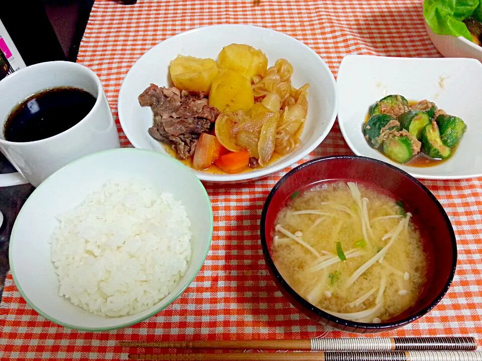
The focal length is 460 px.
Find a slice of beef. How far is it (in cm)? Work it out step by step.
Position in the image: (178, 117)
Edge pixels: (145, 89), (200, 135)
Size in pixels = √((200 − 145)² + (135 − 89)²) = 72 px
Physical size ≈ 5.3 cm
Distance from the camera = focal length × physical size ÷ size in pixels = 460 × 5.3 ÷ 72 = 33.9 cm
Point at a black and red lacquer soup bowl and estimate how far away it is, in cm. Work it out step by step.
Position in the image: (383, 184)
Edge pixels: (276, 183), (454, 272)
Size in pixels = √((454 − 276)² + (272 − 183)²) = 199 px
Physical size ≈ 11.8 cm
Distance from the camera = focal length × physical size ÷ size in pixels = 460 × 11.8 ÷ 199 = 27.3 cm
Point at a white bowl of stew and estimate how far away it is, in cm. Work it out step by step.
Position in the image: (211, 49)
Edge pixels: (122, 85), (336, 91)
Size in pixels = √((336 − 122)² + (91 − 85)²) = 214 px
Physical size ≈ 17.0 cm
Distance from the camera = focal length × physical size ÷ size in pixels = 460 × 17.0 ÷ 214 = 36.5 cm
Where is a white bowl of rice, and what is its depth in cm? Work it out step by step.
Position in the image: (111, 238)
Edge pixels: (18, 288), (205, 190)
Size in pixels = √((205 − 18)² + (288 − 190)²) = 211 px
Physical size ≈ 12.6 cm
Distance from the camera = focal length × physical size ÷ size in pixels = 460 × 12.6 ÷ 211 = 27.5 cm
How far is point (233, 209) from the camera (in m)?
0.328
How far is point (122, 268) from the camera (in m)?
0.265
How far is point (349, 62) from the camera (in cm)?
38.3
